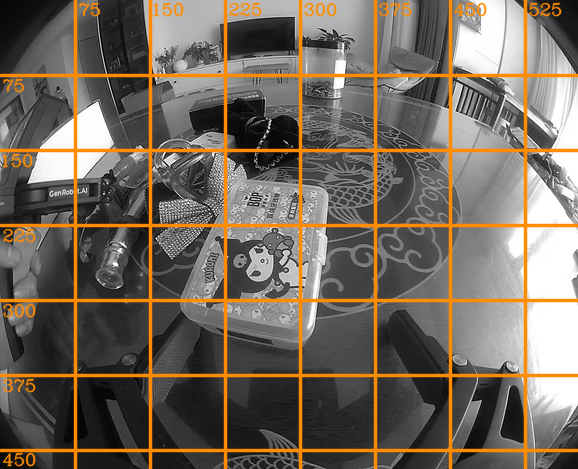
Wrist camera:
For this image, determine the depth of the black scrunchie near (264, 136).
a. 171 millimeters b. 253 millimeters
a
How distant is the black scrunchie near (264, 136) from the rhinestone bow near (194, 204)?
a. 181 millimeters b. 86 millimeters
b
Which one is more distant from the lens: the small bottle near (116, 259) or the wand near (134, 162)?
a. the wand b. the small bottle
a
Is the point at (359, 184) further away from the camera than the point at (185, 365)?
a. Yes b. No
a
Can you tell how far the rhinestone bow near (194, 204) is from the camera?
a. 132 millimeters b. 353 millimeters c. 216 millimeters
a
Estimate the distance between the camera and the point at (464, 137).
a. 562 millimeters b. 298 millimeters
b
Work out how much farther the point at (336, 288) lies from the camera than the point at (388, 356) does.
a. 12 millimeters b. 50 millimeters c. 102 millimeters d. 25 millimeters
d
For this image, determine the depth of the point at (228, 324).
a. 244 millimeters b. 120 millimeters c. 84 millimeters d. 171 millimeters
c
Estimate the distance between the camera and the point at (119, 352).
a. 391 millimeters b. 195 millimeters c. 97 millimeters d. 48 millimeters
c
